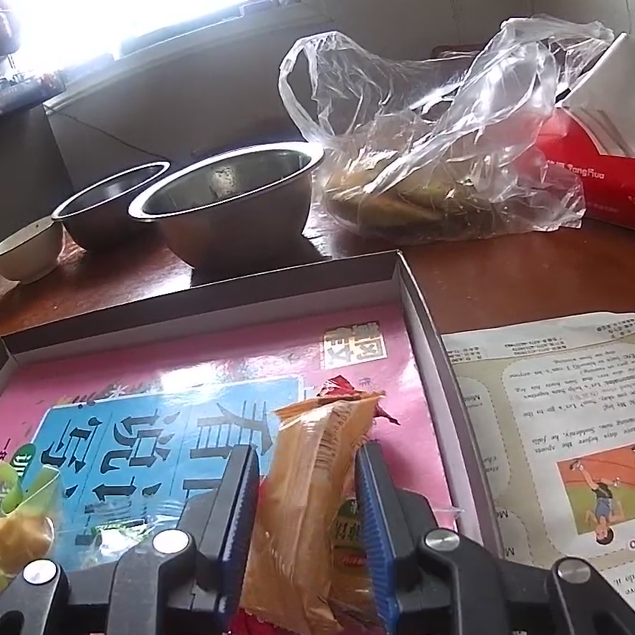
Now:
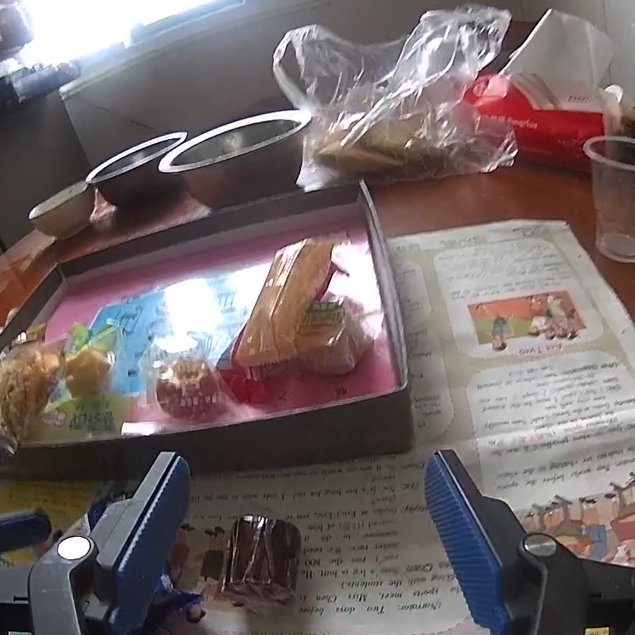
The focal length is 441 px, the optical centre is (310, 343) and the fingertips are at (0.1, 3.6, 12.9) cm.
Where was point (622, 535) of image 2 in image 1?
out of view
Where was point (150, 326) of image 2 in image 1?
[107, 459]
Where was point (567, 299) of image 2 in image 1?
out of view
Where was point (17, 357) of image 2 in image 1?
out of view
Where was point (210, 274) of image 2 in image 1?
[191, 374]
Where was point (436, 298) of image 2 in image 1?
[514, 450]
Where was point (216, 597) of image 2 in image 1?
out of view
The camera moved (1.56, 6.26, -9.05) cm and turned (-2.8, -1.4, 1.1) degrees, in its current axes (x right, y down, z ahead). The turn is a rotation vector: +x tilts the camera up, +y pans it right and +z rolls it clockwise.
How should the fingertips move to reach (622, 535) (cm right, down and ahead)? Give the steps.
Same point in image 1: out of view, so can't triangulate
Estimated depth: about 12.7 cm
Right of the camera: about 12.1 cm
Down from the camera: about 7.4 cm
From the fingertips = (right, down, depth) - fingertips = (12.1, 7.4, 12.7) - (0.1, 3.6, 12.9) = (12.0, 3.8, -0.2) cm
Between the fingers? no
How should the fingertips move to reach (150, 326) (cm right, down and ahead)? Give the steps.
Same point in image 1: (107, 459)
Lens distortion: too large to triangulate
Estimated depth: about 29.7 cm
Right of the camera: about -11.3 cm
Down from the camera: about -1.2 cm
From the fingertips = (right, down, depth) - fingertips = (-11.3, -1.2, 29.7) - (0.1, 3.6, 12.9) = (-11.4, -4.8, 16.8) cm
Between the fingers? no
